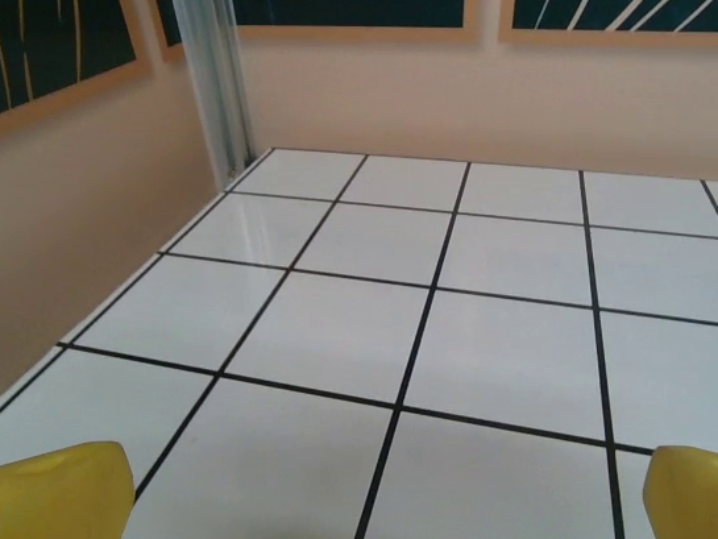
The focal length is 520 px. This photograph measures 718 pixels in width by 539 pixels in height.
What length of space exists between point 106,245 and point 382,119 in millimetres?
276

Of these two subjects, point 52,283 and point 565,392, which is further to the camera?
point 52,283

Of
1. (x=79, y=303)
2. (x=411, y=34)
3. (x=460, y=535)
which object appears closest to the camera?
(x=460, y=535)

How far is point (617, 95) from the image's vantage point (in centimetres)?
44.4

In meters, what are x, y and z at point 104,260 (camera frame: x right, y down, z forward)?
(-0.195, -0.007, 0.407)

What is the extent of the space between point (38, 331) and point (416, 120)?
1.188 ft

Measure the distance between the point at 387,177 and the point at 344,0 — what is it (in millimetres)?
161

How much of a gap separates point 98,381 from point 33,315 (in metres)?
0.101

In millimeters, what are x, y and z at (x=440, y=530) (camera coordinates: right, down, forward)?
(33, 104, 204)

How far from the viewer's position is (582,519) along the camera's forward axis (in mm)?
203

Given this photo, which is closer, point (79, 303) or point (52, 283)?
point (52, 283)

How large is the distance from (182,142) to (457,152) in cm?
26.3

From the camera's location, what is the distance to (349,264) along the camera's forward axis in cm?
36.2

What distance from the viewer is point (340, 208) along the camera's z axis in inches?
16.95

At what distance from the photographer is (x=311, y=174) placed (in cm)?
48.7

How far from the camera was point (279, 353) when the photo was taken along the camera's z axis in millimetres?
294

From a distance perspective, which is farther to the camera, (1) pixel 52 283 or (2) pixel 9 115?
(1) pixel 52 283

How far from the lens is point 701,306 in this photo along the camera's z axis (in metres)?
0.304

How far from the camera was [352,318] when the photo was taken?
31.5cm

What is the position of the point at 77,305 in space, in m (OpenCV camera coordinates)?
(-0.204, 0.026, 0.384)

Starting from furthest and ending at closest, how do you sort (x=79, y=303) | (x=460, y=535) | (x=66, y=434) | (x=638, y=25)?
(x=638, y=25), (x=79, y=303), (x=66, y=434), (x=460, y=535)

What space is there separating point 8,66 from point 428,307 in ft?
0.979

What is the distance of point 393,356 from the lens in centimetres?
28.6
